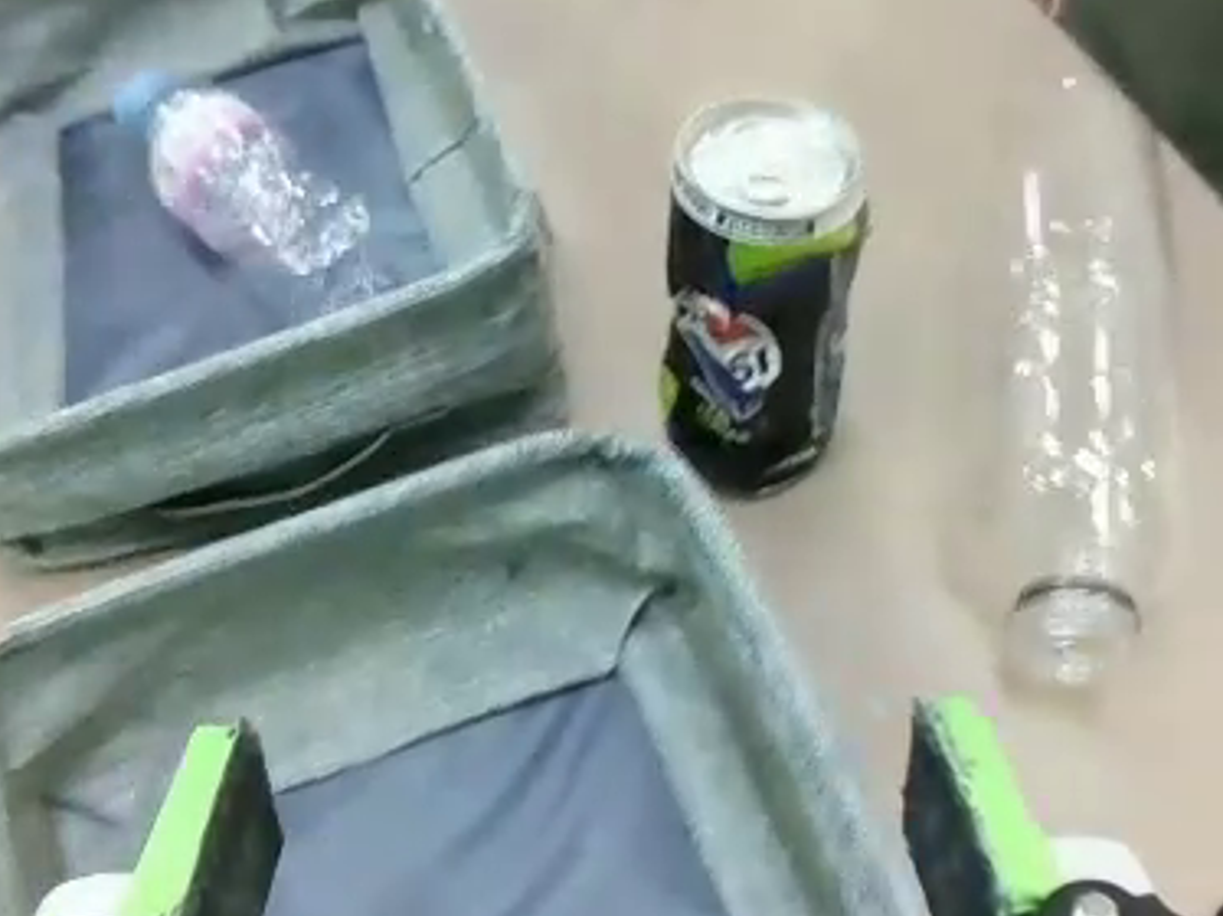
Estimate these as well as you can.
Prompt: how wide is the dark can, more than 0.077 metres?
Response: no

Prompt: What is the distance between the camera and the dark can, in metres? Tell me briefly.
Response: About 0.336 metres from the camera.

